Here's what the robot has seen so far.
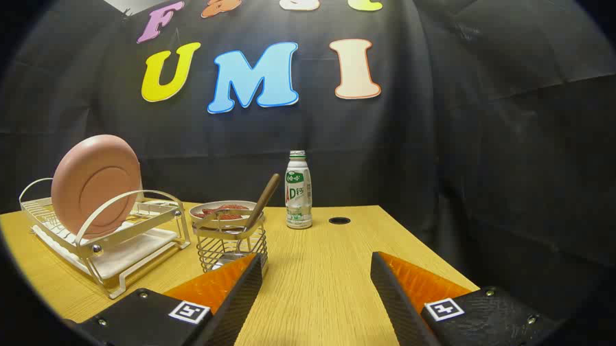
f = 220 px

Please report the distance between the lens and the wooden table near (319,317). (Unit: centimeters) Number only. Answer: 19.8
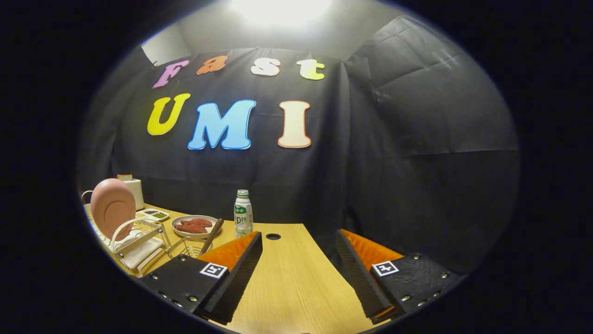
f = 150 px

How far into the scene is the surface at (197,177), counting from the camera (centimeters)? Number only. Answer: 61.3
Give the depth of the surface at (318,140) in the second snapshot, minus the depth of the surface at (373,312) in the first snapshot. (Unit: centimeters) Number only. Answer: 54.4
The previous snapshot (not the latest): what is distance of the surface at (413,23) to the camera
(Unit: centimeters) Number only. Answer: 66.8
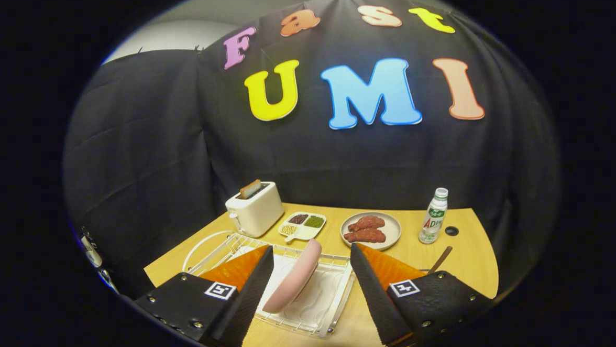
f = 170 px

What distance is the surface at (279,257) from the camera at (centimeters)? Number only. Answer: 44.8
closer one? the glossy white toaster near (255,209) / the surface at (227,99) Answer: glossy white toaster near (255,209)
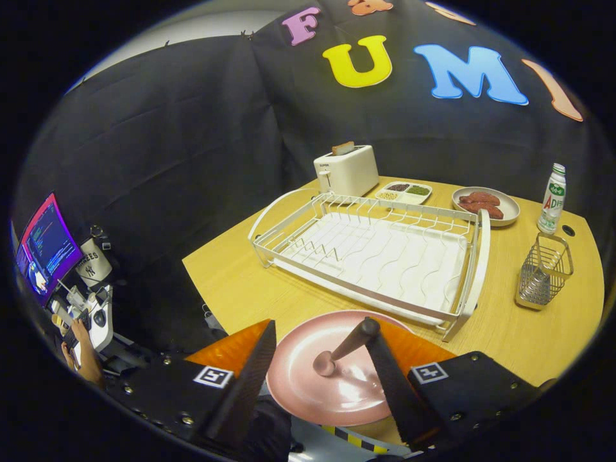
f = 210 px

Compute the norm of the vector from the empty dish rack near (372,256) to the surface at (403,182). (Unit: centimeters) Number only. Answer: 43.8
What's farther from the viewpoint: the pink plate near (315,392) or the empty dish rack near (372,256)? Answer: empty dish rack
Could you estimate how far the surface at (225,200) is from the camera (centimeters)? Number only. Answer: 95.9
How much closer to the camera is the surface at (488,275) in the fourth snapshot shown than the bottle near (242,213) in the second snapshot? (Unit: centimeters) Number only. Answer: 16.8
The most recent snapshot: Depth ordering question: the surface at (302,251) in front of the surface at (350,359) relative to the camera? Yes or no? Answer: no
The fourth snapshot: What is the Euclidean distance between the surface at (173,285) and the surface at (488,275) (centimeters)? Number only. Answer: 116.9
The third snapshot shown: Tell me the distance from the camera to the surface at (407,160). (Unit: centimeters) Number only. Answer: 56.6
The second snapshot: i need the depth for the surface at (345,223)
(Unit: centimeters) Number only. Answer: 73.4
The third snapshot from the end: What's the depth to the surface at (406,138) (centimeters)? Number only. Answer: 45.4
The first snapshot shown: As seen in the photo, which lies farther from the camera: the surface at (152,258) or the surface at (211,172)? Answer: surface at (211,172)
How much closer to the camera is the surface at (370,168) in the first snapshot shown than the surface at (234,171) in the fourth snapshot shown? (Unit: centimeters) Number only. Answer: 21.1
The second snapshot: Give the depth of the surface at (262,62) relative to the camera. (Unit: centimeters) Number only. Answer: 74.2
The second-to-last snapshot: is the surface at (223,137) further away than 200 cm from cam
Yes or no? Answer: no
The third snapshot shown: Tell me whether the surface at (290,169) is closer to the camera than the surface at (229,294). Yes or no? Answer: no
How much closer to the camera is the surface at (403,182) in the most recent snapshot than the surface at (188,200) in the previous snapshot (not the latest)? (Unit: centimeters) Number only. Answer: 19.0
